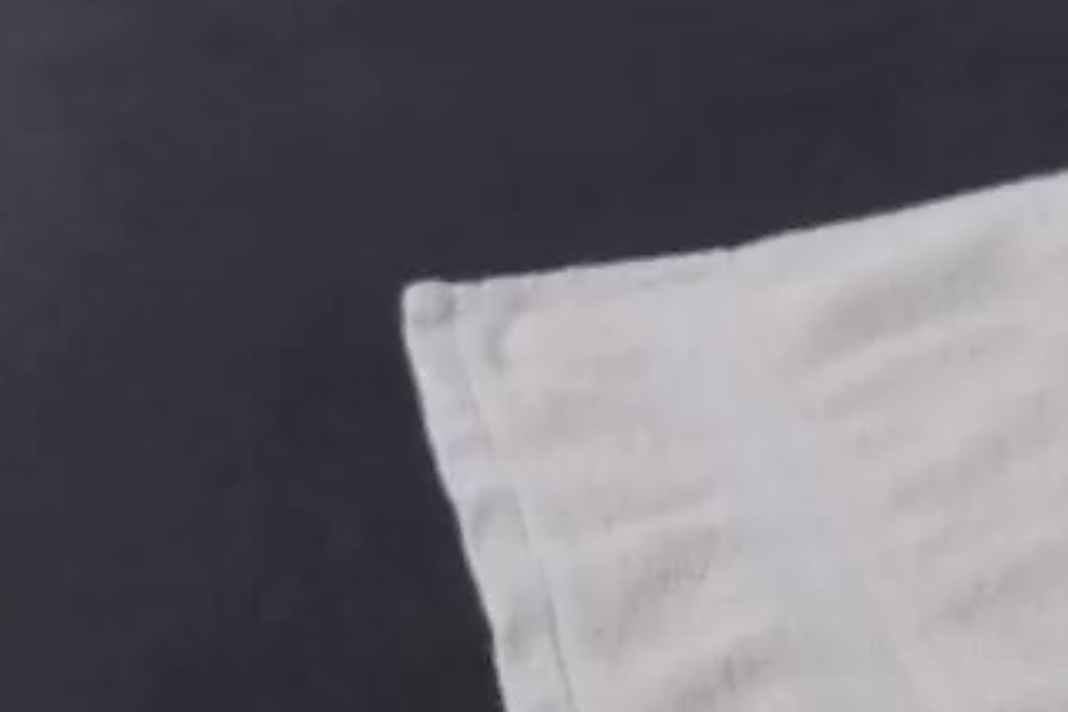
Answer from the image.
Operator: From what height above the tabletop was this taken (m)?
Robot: 0.270 meters.
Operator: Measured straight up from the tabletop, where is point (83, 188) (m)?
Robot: 0.000 meters.
